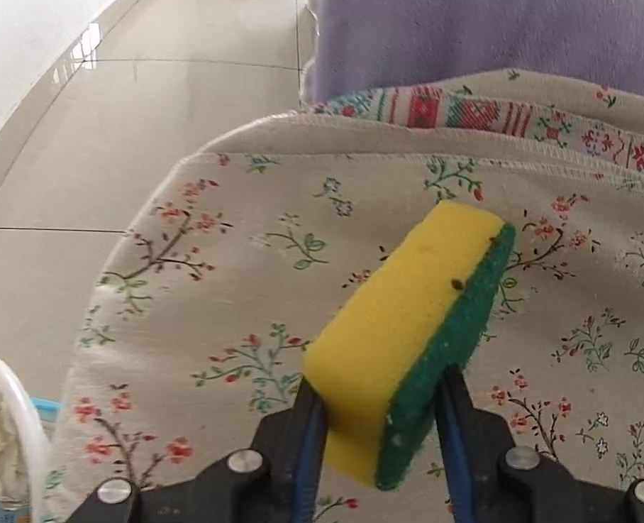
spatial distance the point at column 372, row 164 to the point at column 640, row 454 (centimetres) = 24
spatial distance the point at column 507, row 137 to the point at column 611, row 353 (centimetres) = 16
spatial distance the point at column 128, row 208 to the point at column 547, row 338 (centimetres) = 64
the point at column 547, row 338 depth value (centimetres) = 23
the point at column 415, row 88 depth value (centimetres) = 20
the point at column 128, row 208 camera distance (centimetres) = 67
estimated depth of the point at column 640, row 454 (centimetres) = 19
